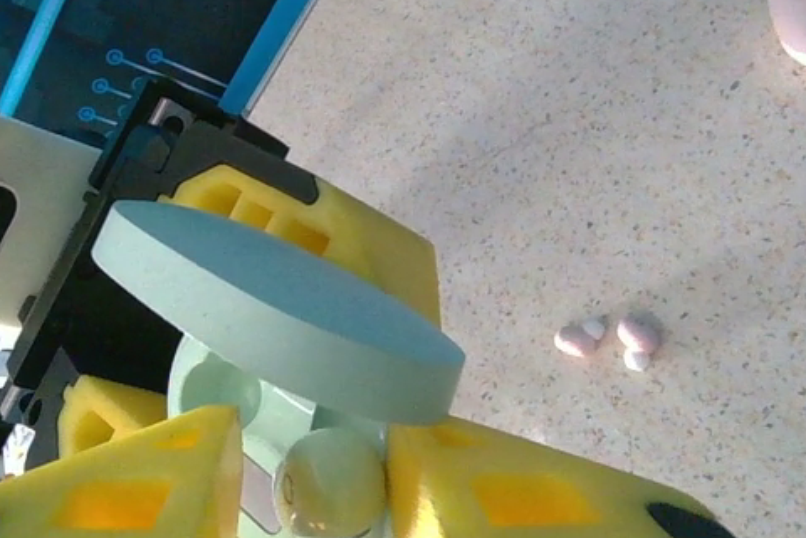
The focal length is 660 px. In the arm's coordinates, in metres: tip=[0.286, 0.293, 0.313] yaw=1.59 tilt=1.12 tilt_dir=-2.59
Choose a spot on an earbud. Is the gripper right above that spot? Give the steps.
Earbud: pixel (331, 476)
Going straight down, the gripper lands at: (316, 437)
Error right in the image ≈ 0.004 m
Error up in the image ≈ -0.005 m
Image right, in the arm's axes = (cos(yaw), sin(yaw)) = (cos(1.59), sin(1.59)) = (-0.019, 1.000)
Image up, in the arm's axes = (-sin(yaw), cos(yaw)) = (-1.000, -0.019)
Move = error right · image right + error up · image up = 0.004 · (-0.019, 1.000) + (-0.005) · (-1.000, -0.019) = (0.005, 0.004) m
Goal = tip + move = (0.286, 0.293) + (0.005, 0.004) = (0.291, 0.297) m
Length of the move = √(0.005² + 0.004²) = 0.006 m
Lined up (within 0.02 m)? 0.006 < 0.02, so yes
